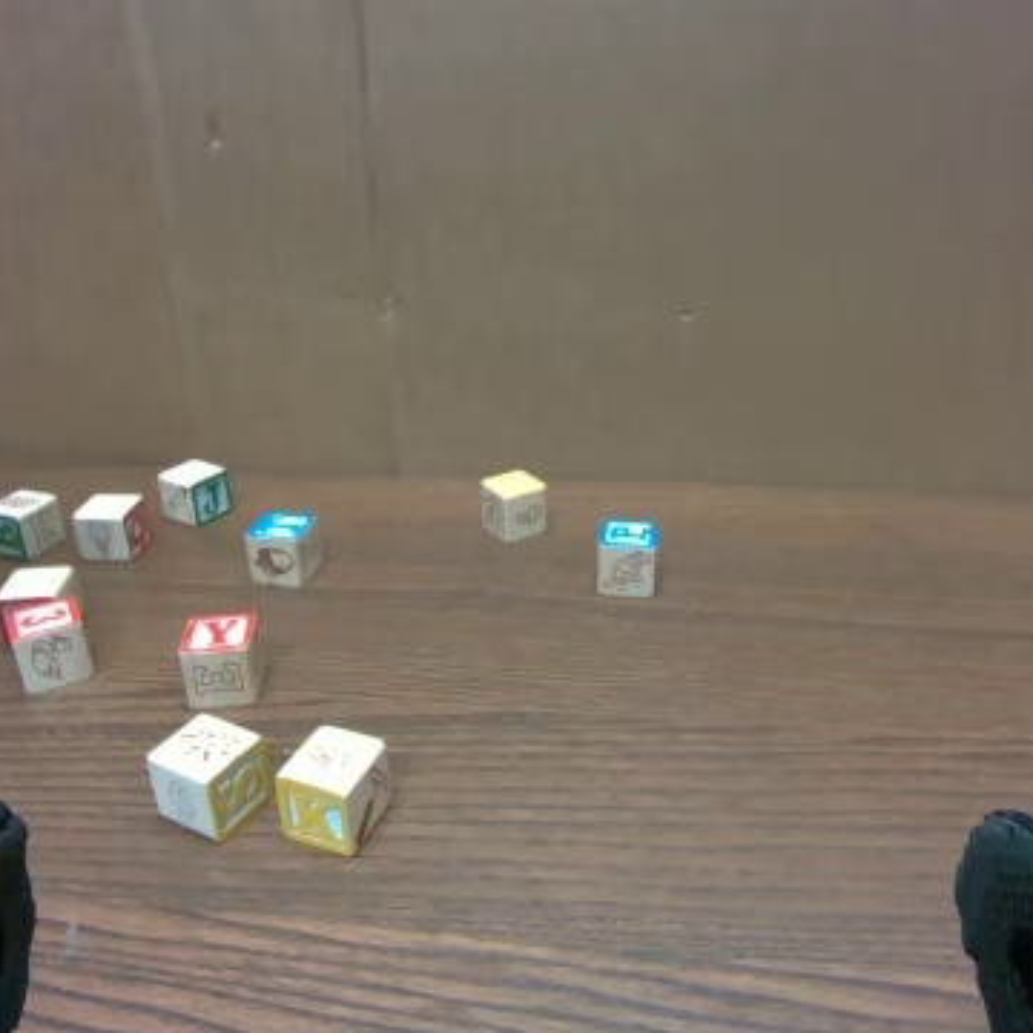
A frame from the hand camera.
Horizontal centring requires the yellowish cube @ (337, 773) to move toward the right.
To be horizontally centred in the photo, the cream cube @ (210, 761) would need to move right.
